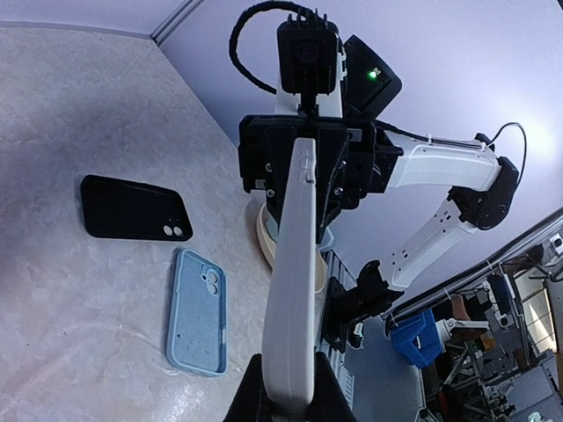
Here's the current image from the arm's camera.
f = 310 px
Q1. Which is more close to camera, the surface at (x=296, y=316) or the surface at (x=367, y=62)? Answer in a sentence.
A1. The surface at (x=296, y=316) is in front.

Q2. Which is more close to camera, the surface at (x=206, y=356) or the surface at (x=419, y=363)? Answer in a sentence.
A2. The surface at (x=206, y=356) is in front.

Q3. Which is more close to camera, the surface at (x=295, y=185) or the surface at (x=462, y=357)? Answer in a sentence.
A3. The surface at (x=295, y=185) is in front.

Q4. In the actual world, the surface at (x=419, y=363) is how far from the surface at (x=206, y=356)? Answer in a sentence.
A4. My estimate is 76 cm.

Q5. Depth to the surface at (x=419, y=111), please. Tell me briefly.
A5. 64 cm.

Q6. how far apart the surface at (x=367, y=62) and the surface at (x=296, y=316)
Tell me briefly.
A6. Best guess: 26 cm.

Q7. Give the 3D distance separating the surface at (x=295, y=185) and the surface at (x=462, y=357). Tell me briefly.
A7. Looks like 421 cm.

